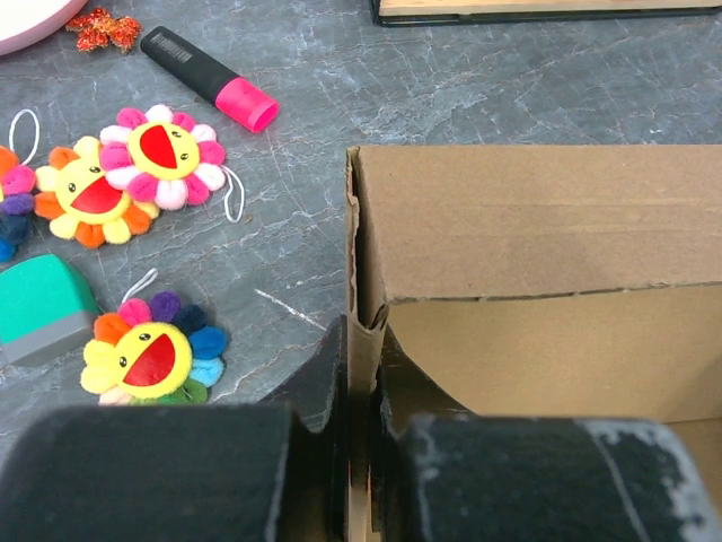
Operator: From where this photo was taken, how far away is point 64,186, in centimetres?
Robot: 24.9 centimetres
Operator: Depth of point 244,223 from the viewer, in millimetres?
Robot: 276 millimetres
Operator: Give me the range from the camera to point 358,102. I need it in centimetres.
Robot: 30.9 centimetres
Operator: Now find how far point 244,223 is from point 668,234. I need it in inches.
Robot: 9.0 inches
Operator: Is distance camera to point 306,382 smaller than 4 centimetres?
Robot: No
